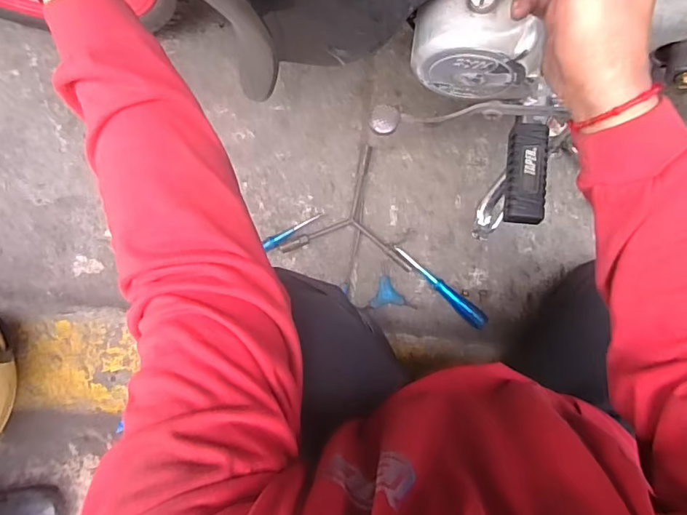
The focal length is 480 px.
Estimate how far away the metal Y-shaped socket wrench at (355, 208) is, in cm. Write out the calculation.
Opposite edges: (279, 248), (393, 247)
True span across the line of sight: about 19.4 cm
Span in pixels = sqrt((393 - 279)^2 + (248 - 247)^2) = 114 px
Depth = focal length * true span / span in pixels = 480 * 19.4 / 114 = 81.7 cm
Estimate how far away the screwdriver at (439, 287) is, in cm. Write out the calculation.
Opposite edges: (393, 247), (484, 325)
True span across the line of sight: about 20.1 cm
Span in pixels = sqrt((484 - 393)^2 + (325 - 247)^2) = 120 px
Depth = focal length * true span / span in pixels = 480 * 20.1 / 120 = 80.4 cm
